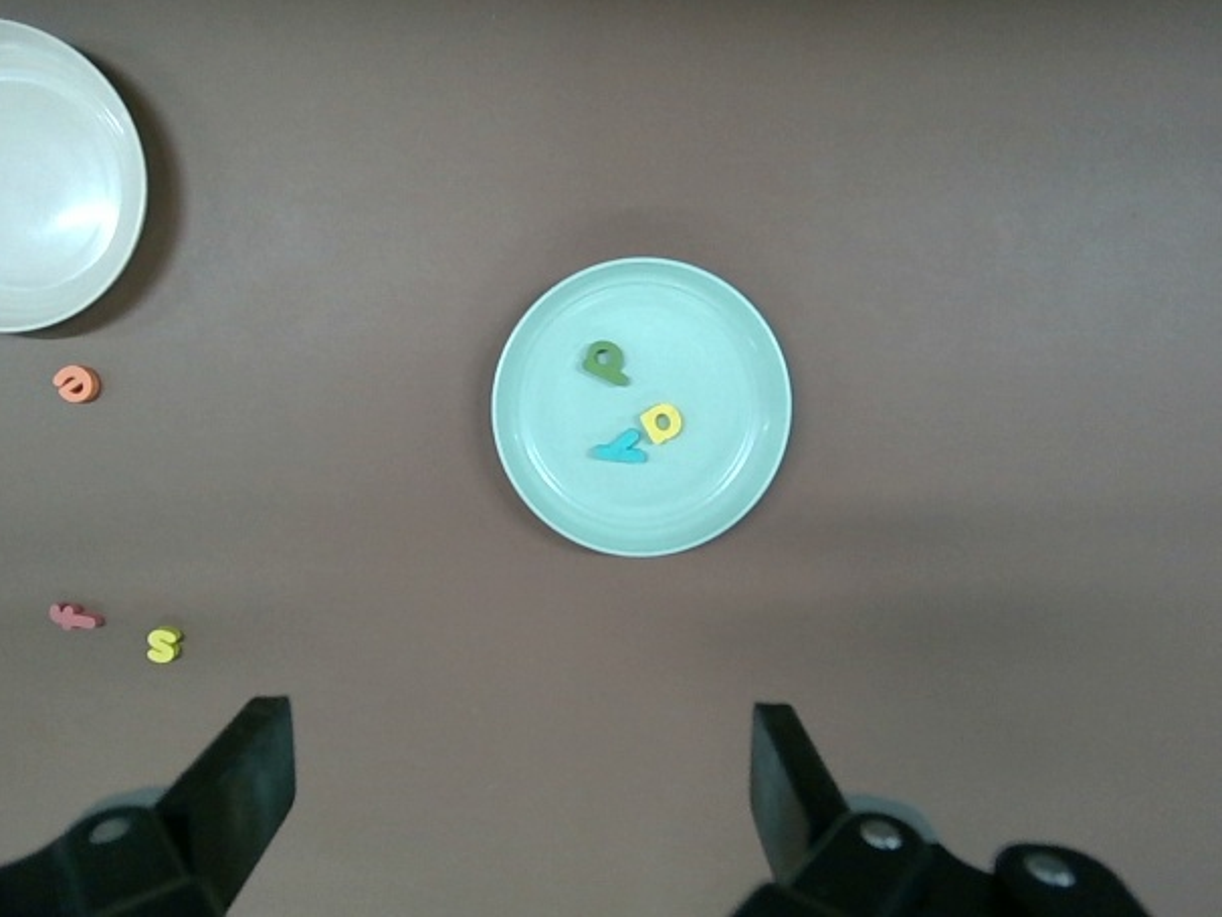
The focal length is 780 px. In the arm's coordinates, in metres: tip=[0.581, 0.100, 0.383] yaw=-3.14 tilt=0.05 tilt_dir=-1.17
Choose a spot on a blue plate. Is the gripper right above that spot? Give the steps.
Blue plate: at (659, 322)
Spot straight below the gripper: (570, 482)
Gap right in the image ≈ 0.062 m
Gap up in the image ≈ 0.110 m
Image right, in the arm's axes = (cos(yaw), sin(yaw)) = (cos(-3.14), sin(-3.14)) = (-1.000, -0.002)
Image up, in the arm's axes = (-sin(yaw), cos(yaw)) = (0.002, -1.000)
Move = gap right × image right + gap up × image up = 0.062 × (-1.000, -0.002) + 0.110 × (0.002, -1.000) = (-0.062, -0.110) m
Target = tip + move = (0.581, 0.100) + (-0.062, -0.110) = (0.519, -0.010) m
Length of the move = √((-0.062)² + (-0.110)²) = 0.126 m
Lined up (within 0.02 m)? 0.126 ≥ 0.02, so no
